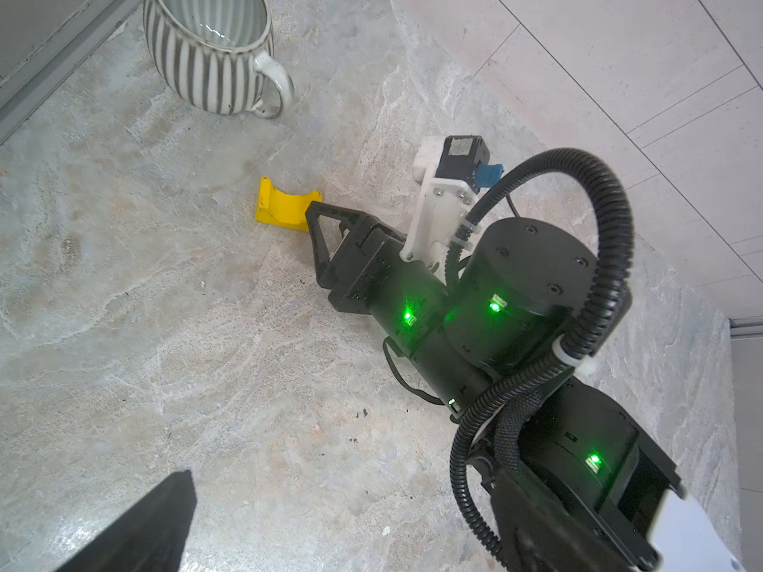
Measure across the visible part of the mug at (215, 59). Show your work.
Physical span ≈ 9.5 cm
Edge pixels: (153, 59), (273, 59)
Span in the image = 273 - 153 = 120 px
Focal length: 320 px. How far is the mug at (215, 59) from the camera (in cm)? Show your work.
Depth = focal length * physical span / span in the image = 320 * 9.5 / 120 = 25.3 cm
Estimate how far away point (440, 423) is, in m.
0.350
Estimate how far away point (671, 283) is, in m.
0.615
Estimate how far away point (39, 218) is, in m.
0.241
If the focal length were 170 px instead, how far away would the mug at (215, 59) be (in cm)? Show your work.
Depth = focal length * physical span / span in the image = 170 * 9.5 / 120 = 13.5 cm
